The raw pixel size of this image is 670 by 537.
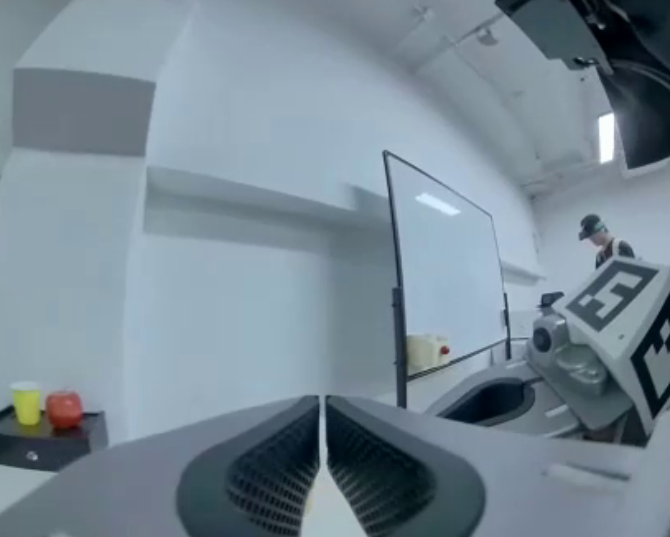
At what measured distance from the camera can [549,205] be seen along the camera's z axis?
11.262ft

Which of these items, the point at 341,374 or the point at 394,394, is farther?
the point at 394,394

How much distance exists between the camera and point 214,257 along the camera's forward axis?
788mm

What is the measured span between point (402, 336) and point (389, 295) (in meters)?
0.42

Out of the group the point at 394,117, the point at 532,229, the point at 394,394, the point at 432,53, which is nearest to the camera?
the point at 394,394

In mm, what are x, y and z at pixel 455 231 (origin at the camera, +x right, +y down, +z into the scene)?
(636, -197, 1249)

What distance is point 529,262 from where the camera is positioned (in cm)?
278.7

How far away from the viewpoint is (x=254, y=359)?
807 millimetres

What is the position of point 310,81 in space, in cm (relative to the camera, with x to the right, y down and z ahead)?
(-10.8, -88.9, 102.1)

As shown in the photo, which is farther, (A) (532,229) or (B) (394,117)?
(A) (532,229)

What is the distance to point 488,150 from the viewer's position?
8.665 ft

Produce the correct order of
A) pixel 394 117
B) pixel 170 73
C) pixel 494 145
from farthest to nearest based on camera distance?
1. pixel 494 145
2. pixel 394 117
3. pixel 170 73

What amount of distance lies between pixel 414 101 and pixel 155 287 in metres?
2.01

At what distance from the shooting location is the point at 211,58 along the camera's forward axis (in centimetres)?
73.5

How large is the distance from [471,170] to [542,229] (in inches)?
104.41

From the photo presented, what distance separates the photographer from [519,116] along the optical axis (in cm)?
232.9

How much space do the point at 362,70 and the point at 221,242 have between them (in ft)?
4.58

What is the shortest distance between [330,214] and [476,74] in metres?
2.30

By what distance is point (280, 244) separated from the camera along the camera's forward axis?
944 millimetres

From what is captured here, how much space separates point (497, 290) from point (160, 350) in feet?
6.08

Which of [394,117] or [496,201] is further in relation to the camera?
[496,201]

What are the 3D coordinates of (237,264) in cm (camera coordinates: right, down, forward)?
(-33.9, -1.5, 83.2)

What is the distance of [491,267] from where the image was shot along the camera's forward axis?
1.50 m
